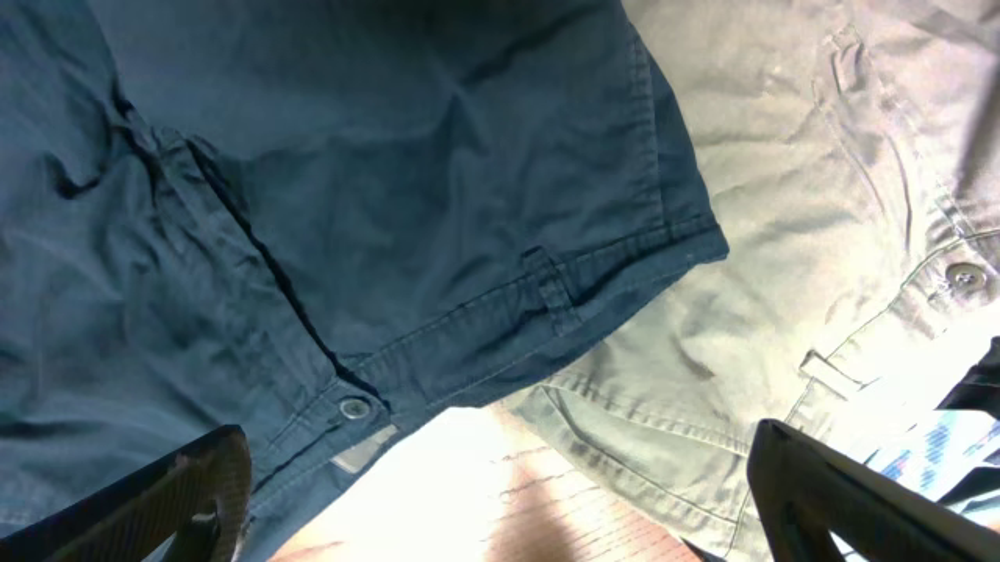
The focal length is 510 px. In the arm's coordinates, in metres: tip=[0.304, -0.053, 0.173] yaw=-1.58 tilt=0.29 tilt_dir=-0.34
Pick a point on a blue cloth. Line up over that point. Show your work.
Blue cloth: at (352, 200)
Where the gripper would land: (468, 311)
Offset right in the picture ≈ -0.049 m
Offset up in the picture ≈ 0.049 m
Picture right, in the arm's axes = (cos(yaw), sin(yaw)) = (cos(-1.58), sin(-1.58)) = (-0.009, -1.000)
Picture up, in the arm's axes = (-sin(yaw), cos(yaw)) = (1.000, -0.009)
Move = offset right × picture right + offset up × picture up = -0.049 × (-0.009, -1.000) + 0.049 × (1.000, -0.009) = (0.049, 0.049) m
Target = tip + move = (0.304, -0.053) + (0.049, 0.049) = (0.353, -0.004) m
Distance to move = √(0.049² + 0.049²) = 0.069 m
Lined up to begin with (within 0.02 m)? 0.069 ≥ 0.02, so no
